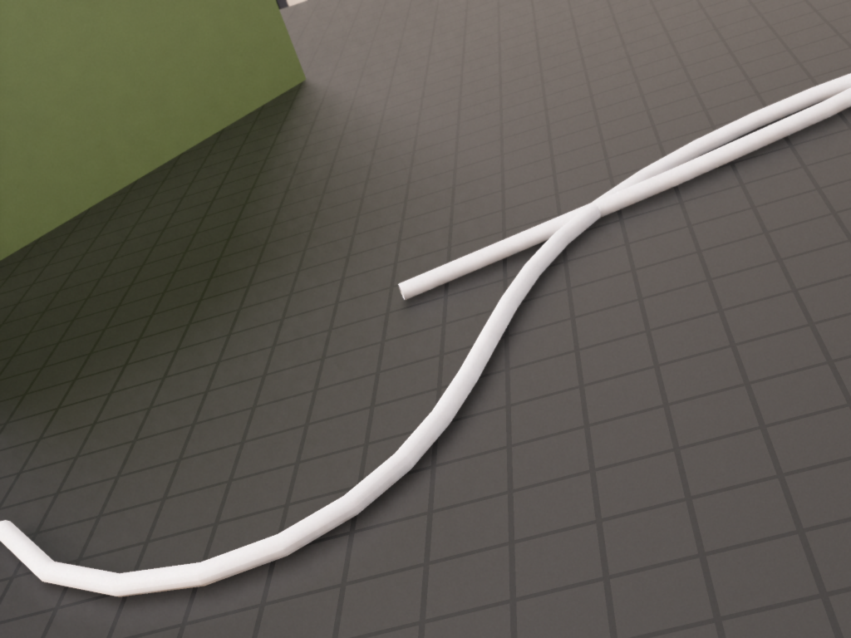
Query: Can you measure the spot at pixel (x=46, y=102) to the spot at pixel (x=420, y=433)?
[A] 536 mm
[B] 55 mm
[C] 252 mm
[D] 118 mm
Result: C
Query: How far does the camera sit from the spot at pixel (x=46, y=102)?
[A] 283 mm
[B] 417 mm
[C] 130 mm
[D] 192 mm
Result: B
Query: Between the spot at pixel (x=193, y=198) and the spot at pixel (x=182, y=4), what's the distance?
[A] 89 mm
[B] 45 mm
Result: A
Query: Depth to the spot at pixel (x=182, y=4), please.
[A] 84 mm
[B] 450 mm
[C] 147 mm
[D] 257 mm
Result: B
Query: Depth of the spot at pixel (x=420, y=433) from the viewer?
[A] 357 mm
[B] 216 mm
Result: B
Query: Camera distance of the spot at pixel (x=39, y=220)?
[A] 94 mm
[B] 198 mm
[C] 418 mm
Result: C
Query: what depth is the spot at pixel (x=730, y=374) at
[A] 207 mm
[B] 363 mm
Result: A
